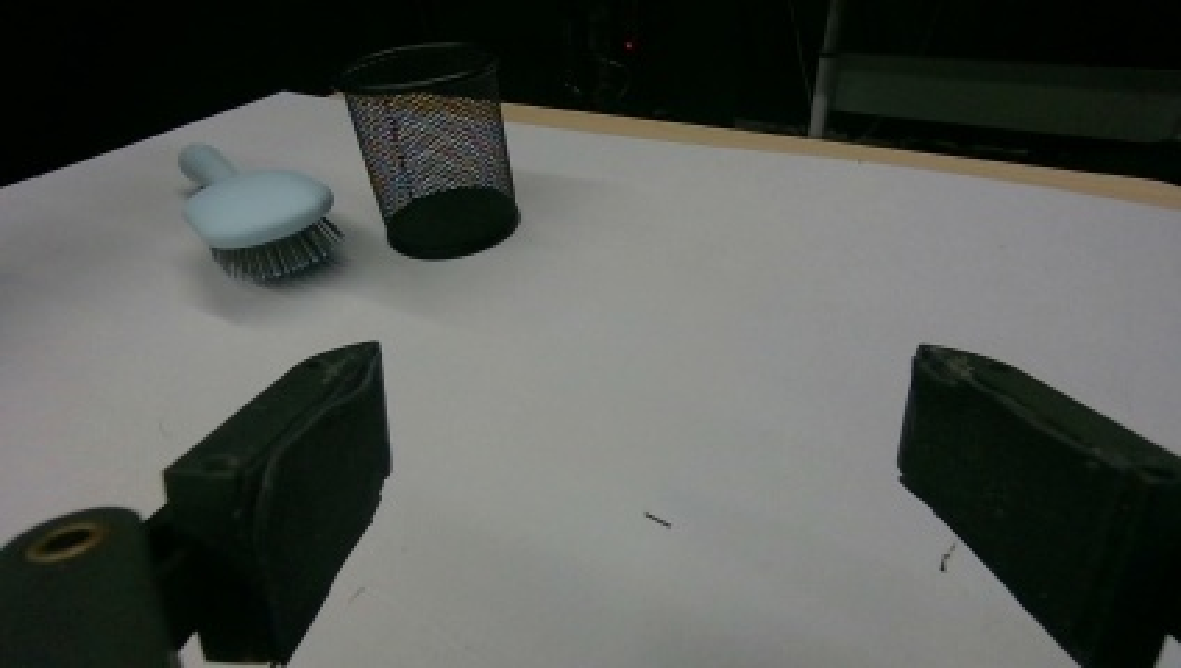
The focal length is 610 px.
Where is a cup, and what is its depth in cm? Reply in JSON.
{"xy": [419, 90], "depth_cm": 29.3}
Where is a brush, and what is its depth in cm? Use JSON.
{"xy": [257, 212], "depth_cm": 31.7}
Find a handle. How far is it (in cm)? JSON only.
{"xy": [207, 168], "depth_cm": 41.7}
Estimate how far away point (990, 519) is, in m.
0.08
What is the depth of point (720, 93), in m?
1.68
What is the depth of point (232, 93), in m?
1.25
